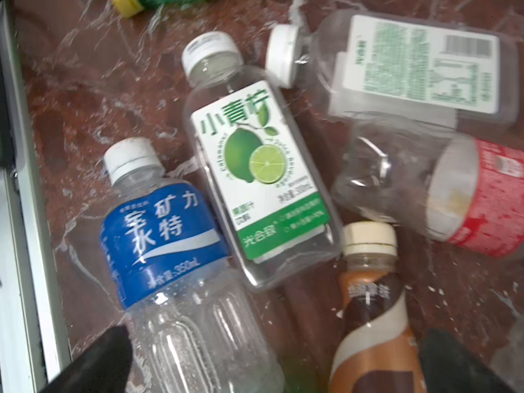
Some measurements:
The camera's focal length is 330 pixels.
(1) If a waterline drawn on the image rose steadily from its bottom edge, which of the white cap at pixel (130, 154) or the blue-labelled bottle at pixel (198, 340) would it reach last?
[A] the blue-labelled bottle
[B] the white cap
Solution: [B]
(2) If this photo were printed mirror-reversed across a two-page spread, which page would the white cap at pixel (130, 154) be on, left or right?
[A] left
[B] right
Solution: [B]
